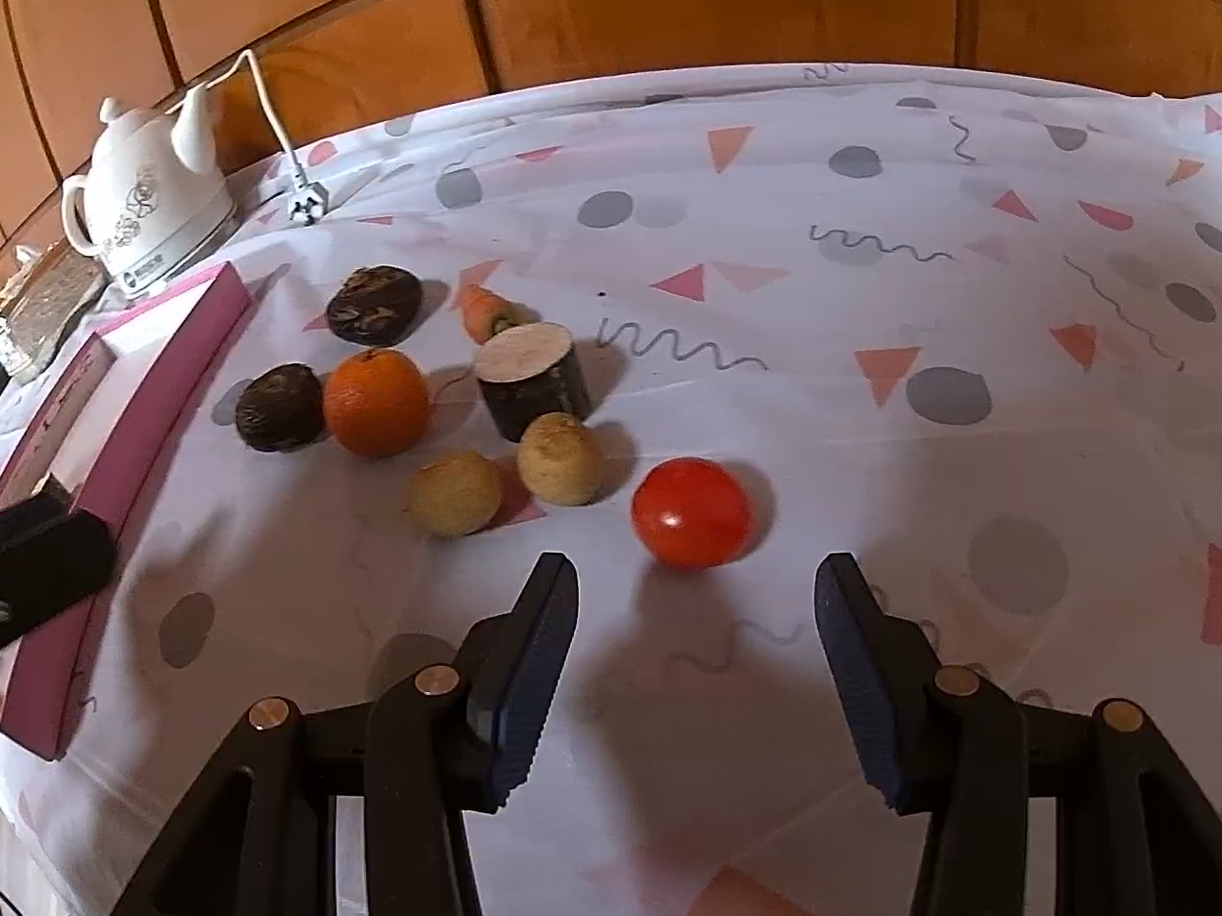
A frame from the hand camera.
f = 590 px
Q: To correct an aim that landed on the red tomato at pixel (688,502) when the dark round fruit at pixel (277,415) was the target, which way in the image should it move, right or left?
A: Left
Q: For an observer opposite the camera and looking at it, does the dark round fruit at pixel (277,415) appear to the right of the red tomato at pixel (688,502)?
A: Yes
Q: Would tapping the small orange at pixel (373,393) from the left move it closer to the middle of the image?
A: Yes
